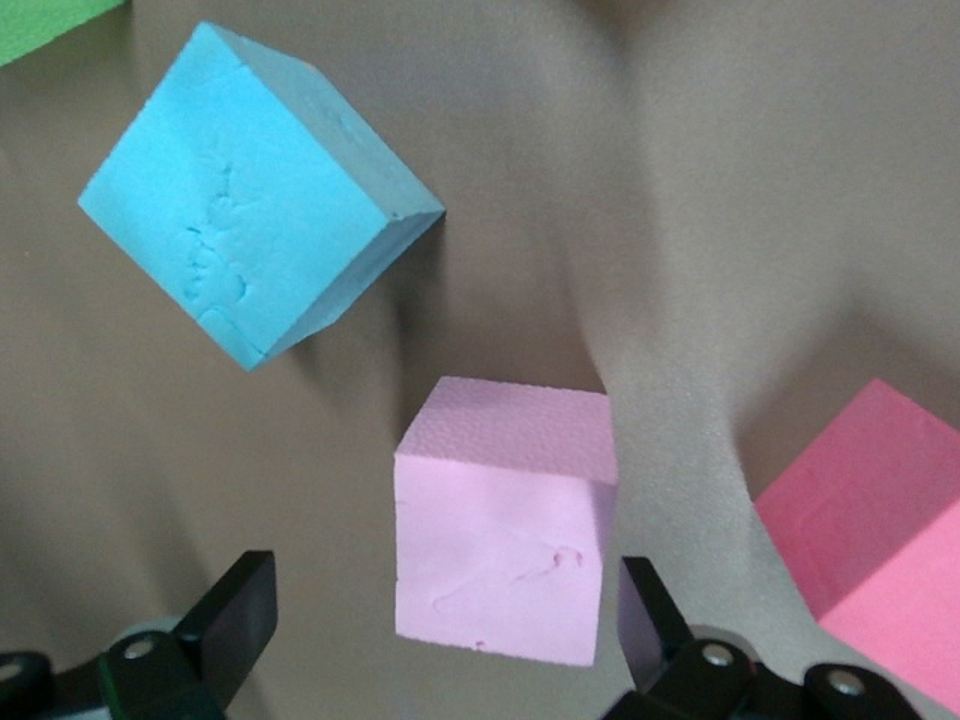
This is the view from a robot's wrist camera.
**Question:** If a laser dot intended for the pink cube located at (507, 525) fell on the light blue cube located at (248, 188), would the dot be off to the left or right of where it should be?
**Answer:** Left

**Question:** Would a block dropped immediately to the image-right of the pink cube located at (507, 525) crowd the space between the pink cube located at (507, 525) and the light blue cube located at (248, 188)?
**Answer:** No

